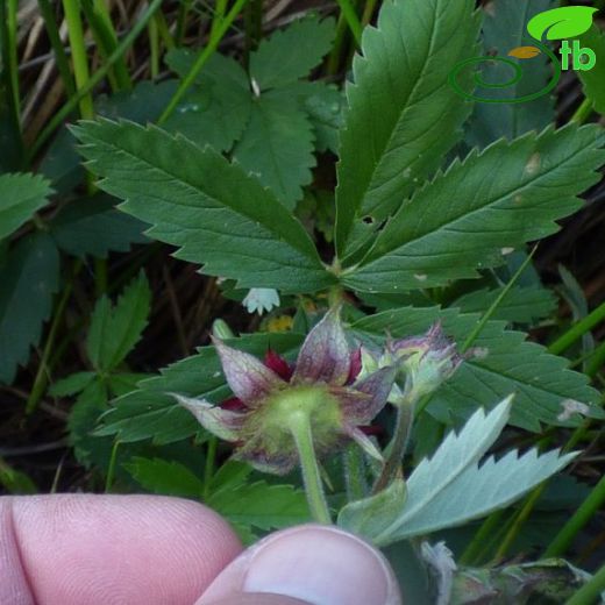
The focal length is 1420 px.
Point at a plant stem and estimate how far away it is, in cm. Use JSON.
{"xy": [50, 346], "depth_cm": 24.9}
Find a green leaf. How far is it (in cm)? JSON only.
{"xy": [203, 206], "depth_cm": 17.7}
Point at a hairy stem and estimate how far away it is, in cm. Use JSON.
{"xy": [310, 468], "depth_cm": 15.0}
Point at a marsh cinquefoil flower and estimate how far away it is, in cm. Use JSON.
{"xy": [294, 400], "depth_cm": 15.4}
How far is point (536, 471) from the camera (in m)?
0.147
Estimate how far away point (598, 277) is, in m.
0.251
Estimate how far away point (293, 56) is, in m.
0.230
